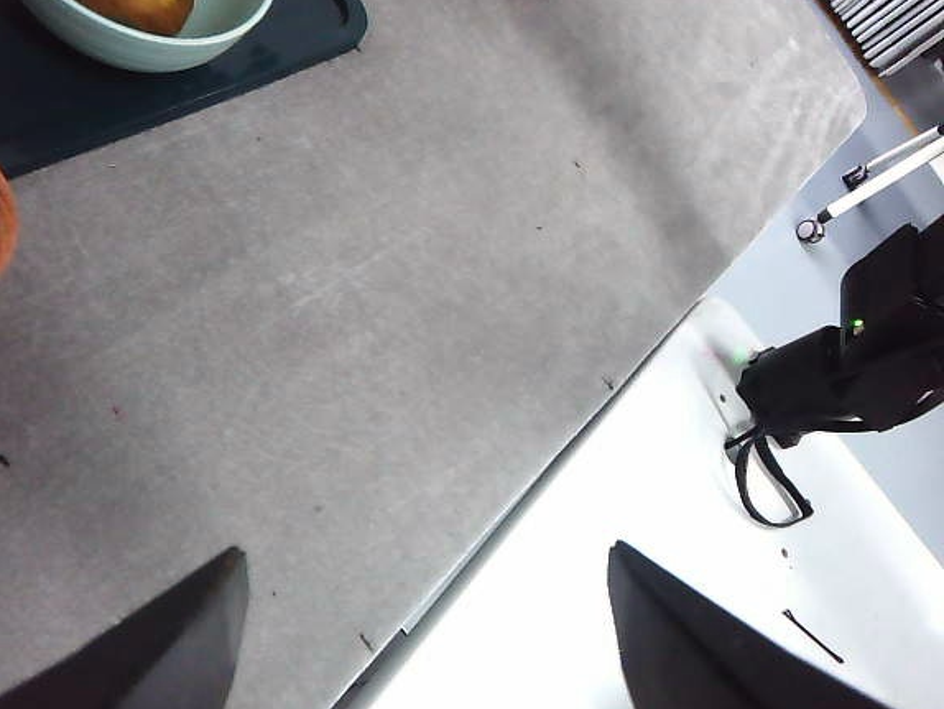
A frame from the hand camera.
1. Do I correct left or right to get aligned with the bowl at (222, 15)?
Confirmed: left.
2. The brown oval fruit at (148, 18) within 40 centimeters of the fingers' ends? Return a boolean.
true
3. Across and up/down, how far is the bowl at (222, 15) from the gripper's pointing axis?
Go 10.1 centimeters to the left and 11.1 centimeters up.
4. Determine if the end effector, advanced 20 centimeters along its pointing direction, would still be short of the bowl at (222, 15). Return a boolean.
true
